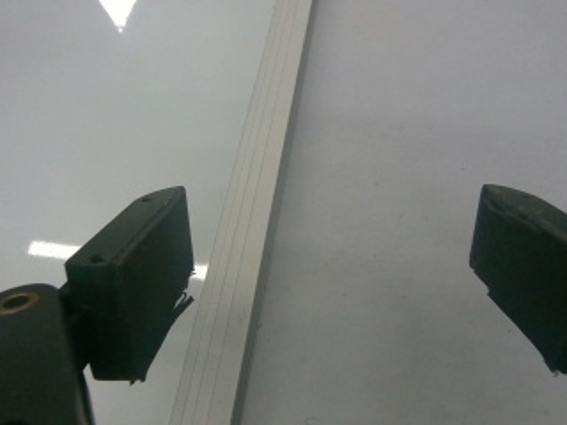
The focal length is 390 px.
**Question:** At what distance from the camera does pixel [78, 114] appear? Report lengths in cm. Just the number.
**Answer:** 16

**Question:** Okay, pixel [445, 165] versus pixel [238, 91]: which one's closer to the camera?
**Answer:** pixel [445, 165]

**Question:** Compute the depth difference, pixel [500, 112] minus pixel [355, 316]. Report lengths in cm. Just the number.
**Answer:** 3

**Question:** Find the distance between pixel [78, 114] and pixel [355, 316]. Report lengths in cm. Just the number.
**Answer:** 14

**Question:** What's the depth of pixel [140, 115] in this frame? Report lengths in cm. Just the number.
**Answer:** 16

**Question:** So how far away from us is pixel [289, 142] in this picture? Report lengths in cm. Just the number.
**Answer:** 15

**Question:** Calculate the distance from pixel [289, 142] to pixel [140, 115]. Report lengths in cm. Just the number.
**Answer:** 6

